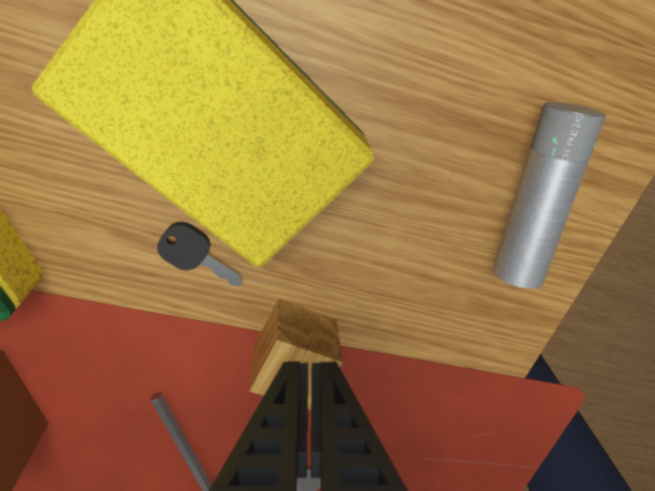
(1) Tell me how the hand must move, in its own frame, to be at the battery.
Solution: 0.087m to the right, 0.028m up and 0.062m forward.
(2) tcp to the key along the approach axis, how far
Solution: Approx. 0.072m.
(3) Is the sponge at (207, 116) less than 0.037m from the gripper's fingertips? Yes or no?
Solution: no
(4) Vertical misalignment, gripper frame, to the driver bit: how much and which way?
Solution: 0.106m down.
